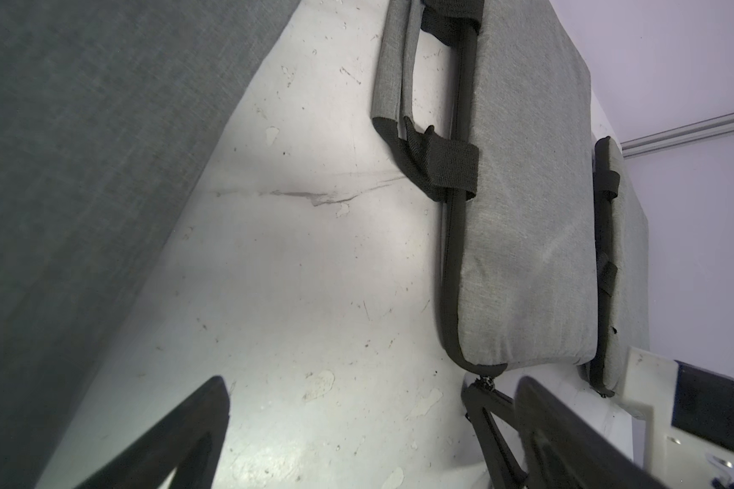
- Cam view up-or-down from the tool axis for the fabric at (116, 70): up
- the fabric at (116, 70) forward distance from tips along the approach axis: 4.1cm
- the fabric at (116, 70) lateral offset from jaws: 8.4cm left
